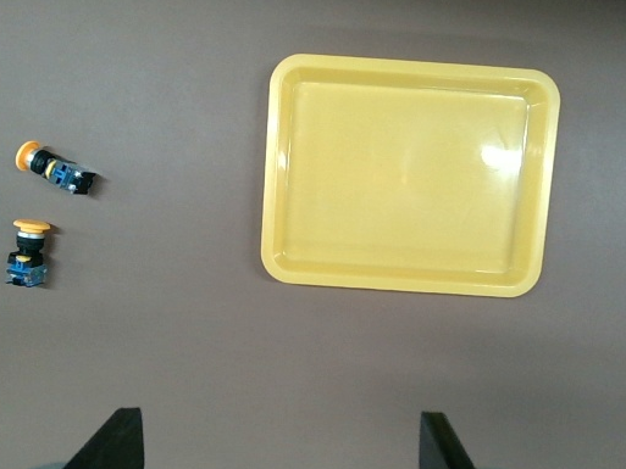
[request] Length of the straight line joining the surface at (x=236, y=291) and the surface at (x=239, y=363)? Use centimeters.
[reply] 9.3 centimeters
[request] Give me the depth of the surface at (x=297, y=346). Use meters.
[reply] 0.593 meters
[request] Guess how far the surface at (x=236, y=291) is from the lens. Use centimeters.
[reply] 59.0 centimeters
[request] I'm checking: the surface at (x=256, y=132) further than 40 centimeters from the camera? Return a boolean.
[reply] true
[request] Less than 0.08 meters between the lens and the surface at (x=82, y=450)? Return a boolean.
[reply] false
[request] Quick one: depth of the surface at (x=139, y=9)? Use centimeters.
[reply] 56.8 centimeters
